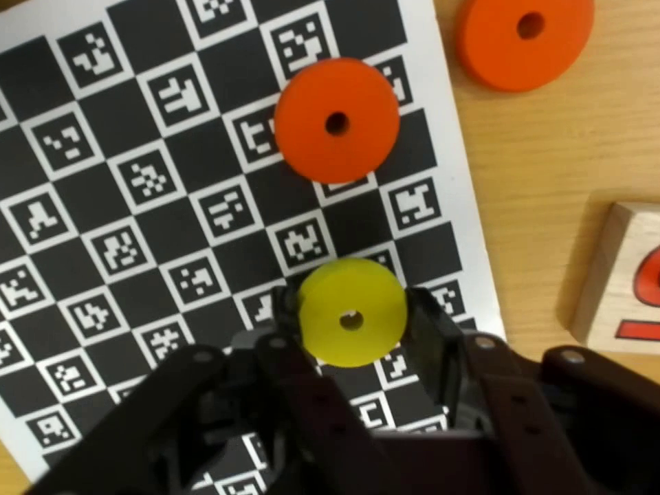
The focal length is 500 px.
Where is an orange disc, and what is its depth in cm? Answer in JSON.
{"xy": [338, 104], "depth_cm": 14.8}
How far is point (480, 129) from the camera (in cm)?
16.7
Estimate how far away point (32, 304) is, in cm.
18.2
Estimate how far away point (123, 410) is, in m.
0.100
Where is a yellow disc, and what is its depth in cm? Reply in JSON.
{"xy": [350, 294], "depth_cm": 15.9}
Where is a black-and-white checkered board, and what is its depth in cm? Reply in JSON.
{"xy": [82, 214], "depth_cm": 17.0}
